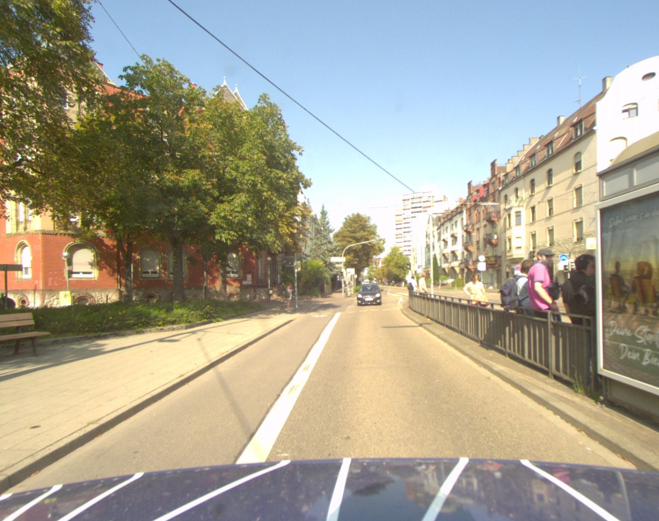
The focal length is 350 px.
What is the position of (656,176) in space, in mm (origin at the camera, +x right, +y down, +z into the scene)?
(2837, -721, 2911)

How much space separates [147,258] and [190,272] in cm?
336

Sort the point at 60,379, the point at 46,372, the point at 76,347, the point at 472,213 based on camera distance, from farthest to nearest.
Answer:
the point at 472,213 > the point at 76,347 > the point at 46,372 > the point at 60,379

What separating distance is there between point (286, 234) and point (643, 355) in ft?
80.9

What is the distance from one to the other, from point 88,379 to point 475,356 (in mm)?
7295

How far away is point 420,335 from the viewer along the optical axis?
10.5 metres

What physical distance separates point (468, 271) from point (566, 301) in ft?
222

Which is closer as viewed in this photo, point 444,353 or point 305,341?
point 444,353

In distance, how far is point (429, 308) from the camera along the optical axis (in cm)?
1228

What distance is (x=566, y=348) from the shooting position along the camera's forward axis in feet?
13.8

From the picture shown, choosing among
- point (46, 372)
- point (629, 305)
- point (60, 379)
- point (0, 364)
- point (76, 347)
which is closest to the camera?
point (629, 305)

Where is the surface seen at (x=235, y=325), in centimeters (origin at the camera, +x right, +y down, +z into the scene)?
(-365, 256, 1352)

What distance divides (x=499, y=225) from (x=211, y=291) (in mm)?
43555

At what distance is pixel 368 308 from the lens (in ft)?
70.6

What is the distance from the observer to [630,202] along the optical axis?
10.5 ft

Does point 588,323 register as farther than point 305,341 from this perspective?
No

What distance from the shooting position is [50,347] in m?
8.23

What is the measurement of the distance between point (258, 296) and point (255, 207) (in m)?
16.1

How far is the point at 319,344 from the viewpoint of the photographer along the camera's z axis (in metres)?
9.46

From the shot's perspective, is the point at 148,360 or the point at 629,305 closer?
the point at 629,305

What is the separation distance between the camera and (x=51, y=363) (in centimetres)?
725

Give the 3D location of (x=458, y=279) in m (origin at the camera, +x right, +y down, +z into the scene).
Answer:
(25.84, 3.84, 67.62)

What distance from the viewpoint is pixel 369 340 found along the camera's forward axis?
9963 millimetres
